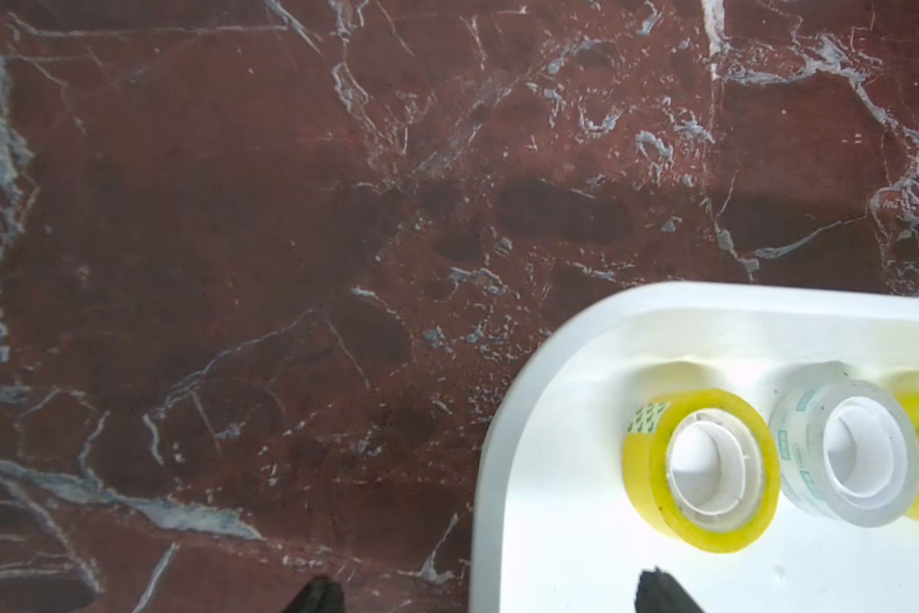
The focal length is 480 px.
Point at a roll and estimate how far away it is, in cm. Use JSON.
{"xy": [701, 468], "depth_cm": 17.3}
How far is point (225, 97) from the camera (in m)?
0.161
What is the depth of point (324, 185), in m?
0.164
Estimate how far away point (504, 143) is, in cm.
17.9
